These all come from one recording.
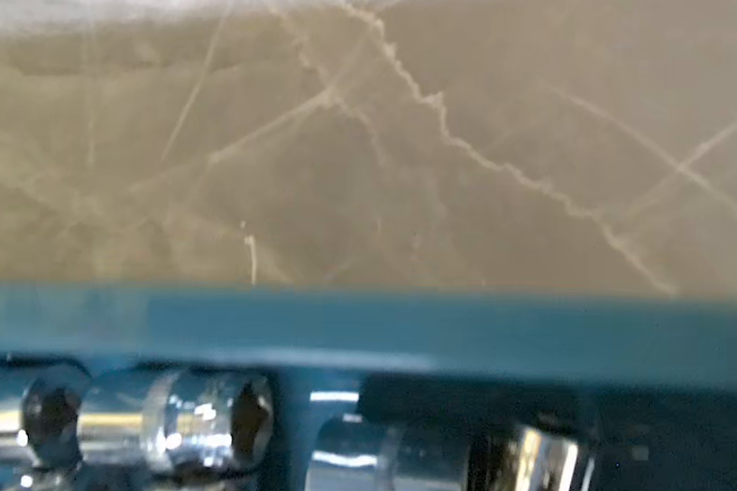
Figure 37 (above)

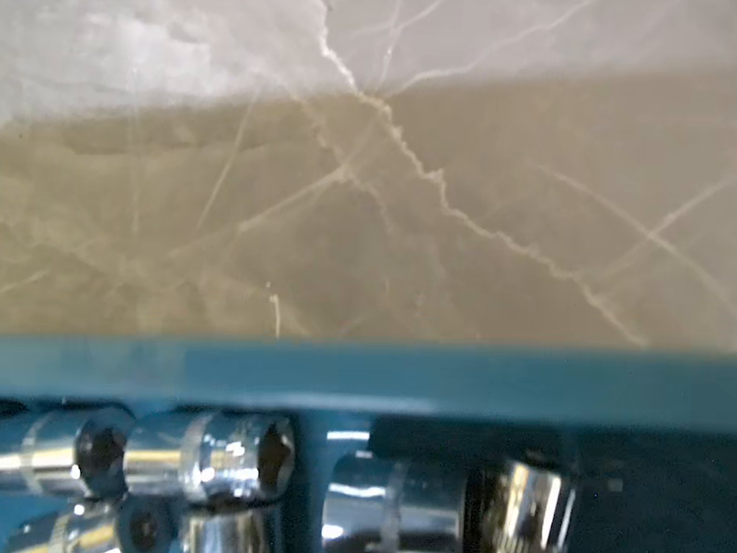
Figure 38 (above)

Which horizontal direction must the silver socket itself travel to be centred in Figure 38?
Right
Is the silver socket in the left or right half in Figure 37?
Left
